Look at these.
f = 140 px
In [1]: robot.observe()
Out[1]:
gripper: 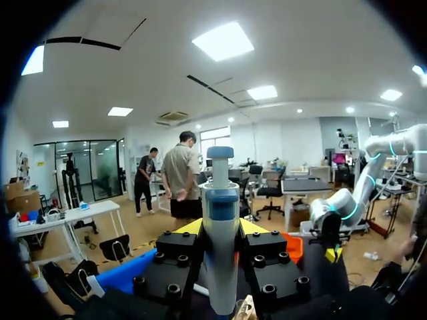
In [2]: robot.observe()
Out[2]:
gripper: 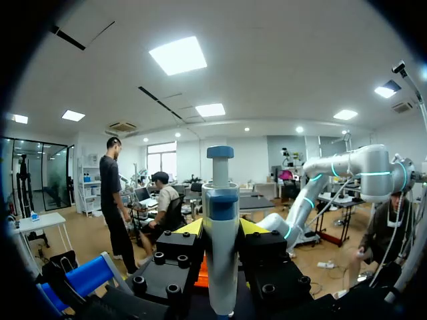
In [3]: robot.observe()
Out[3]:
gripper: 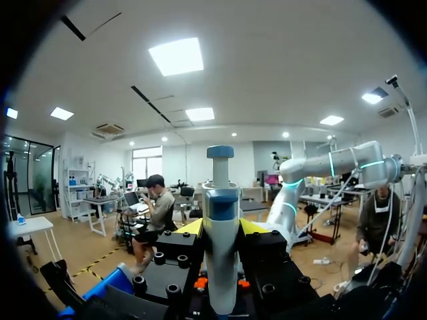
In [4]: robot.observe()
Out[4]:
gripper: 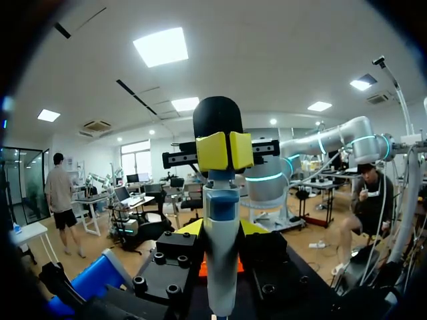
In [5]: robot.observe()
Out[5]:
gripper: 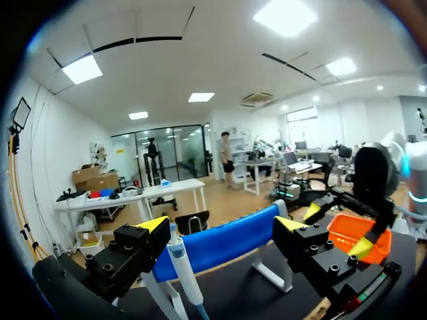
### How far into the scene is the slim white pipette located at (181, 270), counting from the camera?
0.5 feet

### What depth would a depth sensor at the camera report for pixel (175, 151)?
18.4 feet

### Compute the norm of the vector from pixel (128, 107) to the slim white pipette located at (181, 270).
13.5 feet

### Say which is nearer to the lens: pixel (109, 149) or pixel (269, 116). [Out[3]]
Pixel (269, 116)

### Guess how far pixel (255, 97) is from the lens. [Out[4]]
9.7 feet

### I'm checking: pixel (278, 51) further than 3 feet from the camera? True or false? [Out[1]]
True

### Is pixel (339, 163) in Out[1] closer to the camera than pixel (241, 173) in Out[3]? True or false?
True

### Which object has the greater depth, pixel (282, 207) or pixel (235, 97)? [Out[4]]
Pixel (235, 97)

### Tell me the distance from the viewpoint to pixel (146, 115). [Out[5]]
13.0 feet

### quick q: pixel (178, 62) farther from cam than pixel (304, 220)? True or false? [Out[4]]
False

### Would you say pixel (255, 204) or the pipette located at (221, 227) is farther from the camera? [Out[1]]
Pixel (255, 204)

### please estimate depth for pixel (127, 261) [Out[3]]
4.4 feet

